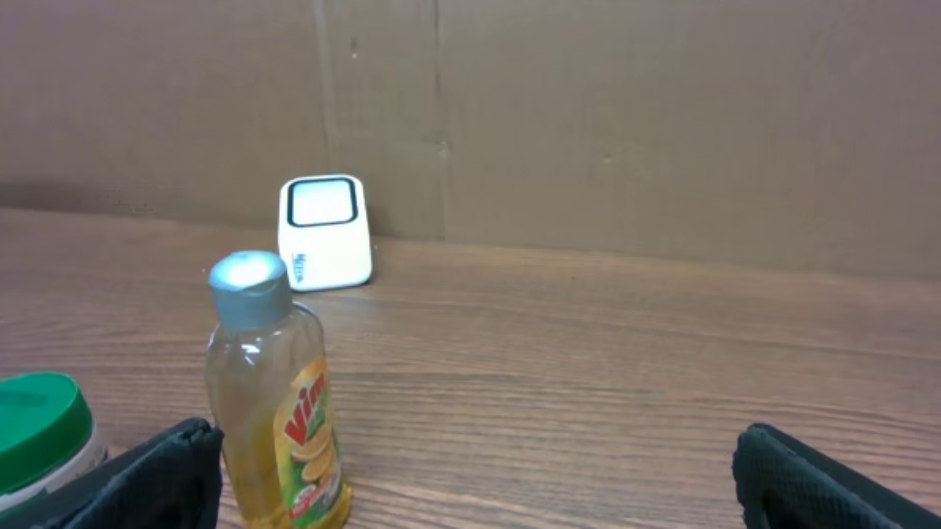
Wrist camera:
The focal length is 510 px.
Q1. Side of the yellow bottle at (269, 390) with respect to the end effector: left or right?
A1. My answer: left.

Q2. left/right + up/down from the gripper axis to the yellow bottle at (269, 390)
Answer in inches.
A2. Shift 3.9 inches to the left and 2.9 inches down.

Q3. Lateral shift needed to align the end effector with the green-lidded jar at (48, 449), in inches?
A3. Best guess: 7.3 inches to the left.

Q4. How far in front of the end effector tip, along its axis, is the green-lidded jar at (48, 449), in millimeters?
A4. Close to 88 millimeters.

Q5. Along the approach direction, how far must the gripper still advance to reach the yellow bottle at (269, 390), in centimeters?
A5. About 10.8 centimeters, forward only.

